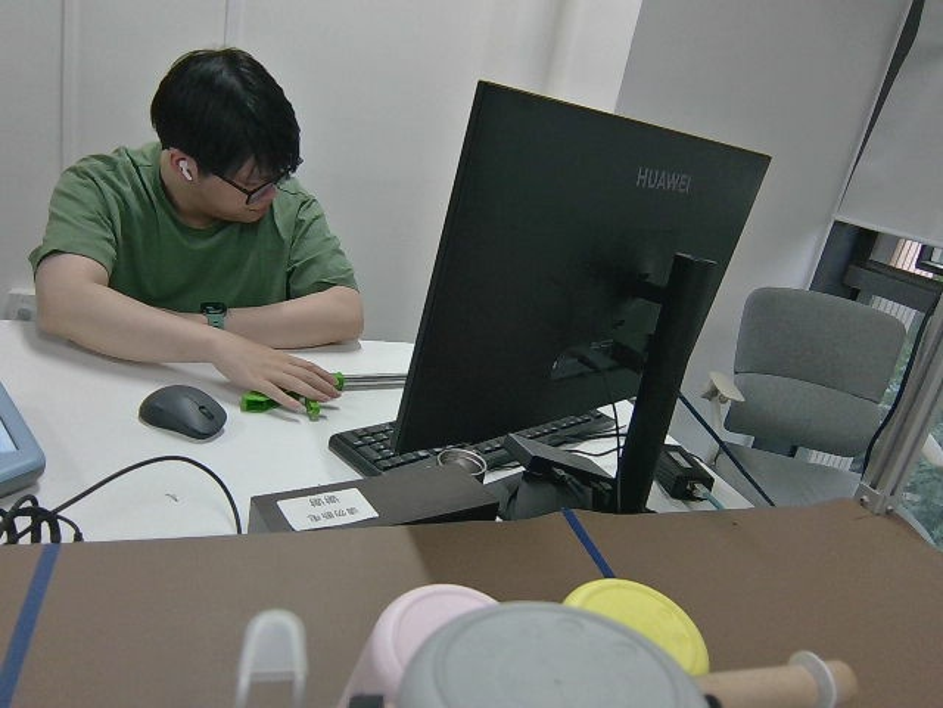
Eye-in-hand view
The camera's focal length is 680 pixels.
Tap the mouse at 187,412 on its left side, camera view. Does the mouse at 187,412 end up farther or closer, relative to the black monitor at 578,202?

closer

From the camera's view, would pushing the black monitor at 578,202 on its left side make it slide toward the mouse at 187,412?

no

